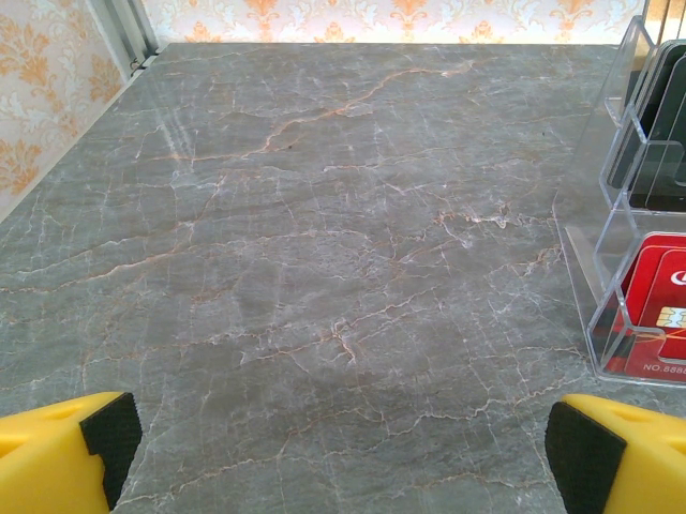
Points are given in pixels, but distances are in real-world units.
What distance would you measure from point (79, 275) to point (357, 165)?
0.172 metres

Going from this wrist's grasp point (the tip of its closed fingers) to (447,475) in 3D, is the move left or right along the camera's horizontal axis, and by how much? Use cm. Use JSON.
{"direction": "right", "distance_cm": 3.8}

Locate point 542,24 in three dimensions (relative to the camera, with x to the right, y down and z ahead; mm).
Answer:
(183, -209, 373)

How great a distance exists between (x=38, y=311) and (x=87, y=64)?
287mm

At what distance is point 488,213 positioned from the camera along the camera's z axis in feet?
0.763

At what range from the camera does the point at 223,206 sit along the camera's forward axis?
254 mm

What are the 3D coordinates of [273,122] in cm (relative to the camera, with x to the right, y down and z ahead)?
(-4.7, -9.9, 30.8)

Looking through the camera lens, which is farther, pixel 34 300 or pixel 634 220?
pixel 34 300

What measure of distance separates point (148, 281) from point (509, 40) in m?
0.374

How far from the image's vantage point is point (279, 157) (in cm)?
27.9

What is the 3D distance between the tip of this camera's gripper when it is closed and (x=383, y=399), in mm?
83

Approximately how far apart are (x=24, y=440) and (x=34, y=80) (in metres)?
0.384

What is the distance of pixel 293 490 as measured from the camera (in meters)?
0.152

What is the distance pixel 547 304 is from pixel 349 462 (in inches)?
4.44

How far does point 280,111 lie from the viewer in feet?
1.036

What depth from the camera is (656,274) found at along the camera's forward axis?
14.8cm

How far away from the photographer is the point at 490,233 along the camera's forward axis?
0.223 metres

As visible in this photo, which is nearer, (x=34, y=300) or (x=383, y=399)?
(x=383, y=399)

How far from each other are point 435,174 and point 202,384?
0.176 meters

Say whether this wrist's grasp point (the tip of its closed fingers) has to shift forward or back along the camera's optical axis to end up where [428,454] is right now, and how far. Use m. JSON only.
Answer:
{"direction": "forward", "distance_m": 0.063}

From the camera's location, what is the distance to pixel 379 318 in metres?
0.196

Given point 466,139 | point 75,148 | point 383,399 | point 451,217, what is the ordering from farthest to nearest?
point 75,148 > point 466,139 > point 451,217 > point 383,399

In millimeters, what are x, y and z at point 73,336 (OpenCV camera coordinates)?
(-128, 38, 202)

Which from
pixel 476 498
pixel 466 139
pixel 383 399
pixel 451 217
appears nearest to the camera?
pixel 476 498

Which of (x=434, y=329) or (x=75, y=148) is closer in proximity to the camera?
(x=434, y=329)

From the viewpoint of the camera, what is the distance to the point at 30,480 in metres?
0.063

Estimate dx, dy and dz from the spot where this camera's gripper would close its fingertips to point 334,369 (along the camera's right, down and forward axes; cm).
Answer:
(-0.2, 1.3, 8.7)
